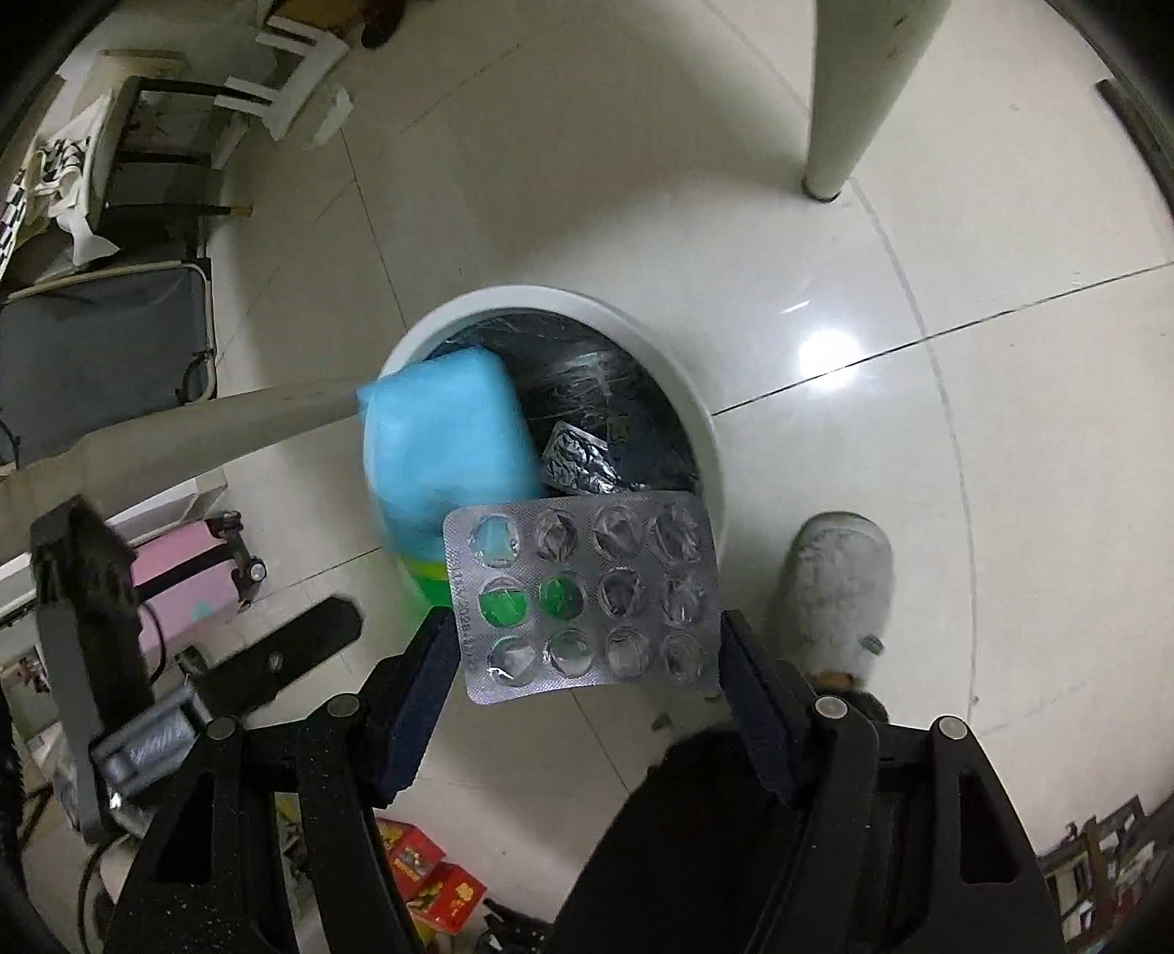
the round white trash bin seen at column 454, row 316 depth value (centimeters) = 23.7
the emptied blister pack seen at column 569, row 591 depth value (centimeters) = 12.2
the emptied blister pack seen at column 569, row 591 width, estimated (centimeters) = 7.3
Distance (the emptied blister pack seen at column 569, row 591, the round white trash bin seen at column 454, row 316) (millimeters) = 186
